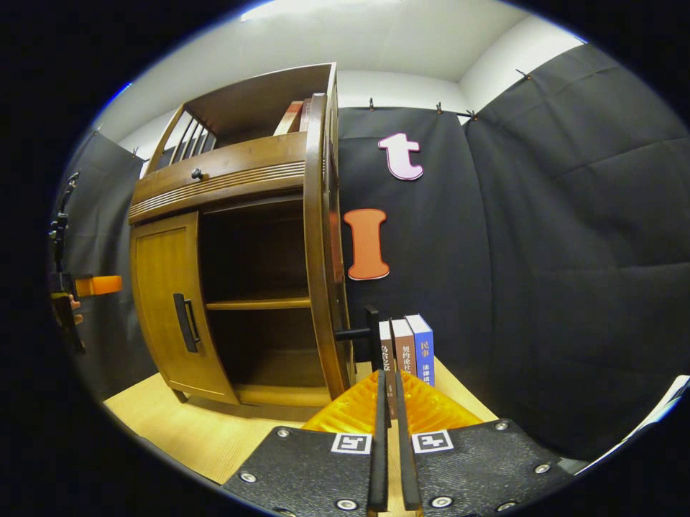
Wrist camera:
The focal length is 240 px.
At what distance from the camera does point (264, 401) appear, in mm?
258 millimetres.

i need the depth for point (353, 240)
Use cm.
64.8 centimetres.

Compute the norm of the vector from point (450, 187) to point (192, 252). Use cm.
82.3 centimetres.

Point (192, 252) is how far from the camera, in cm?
25.5 centimetres.

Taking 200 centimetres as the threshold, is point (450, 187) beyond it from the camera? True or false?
False.

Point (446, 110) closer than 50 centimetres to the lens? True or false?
False.

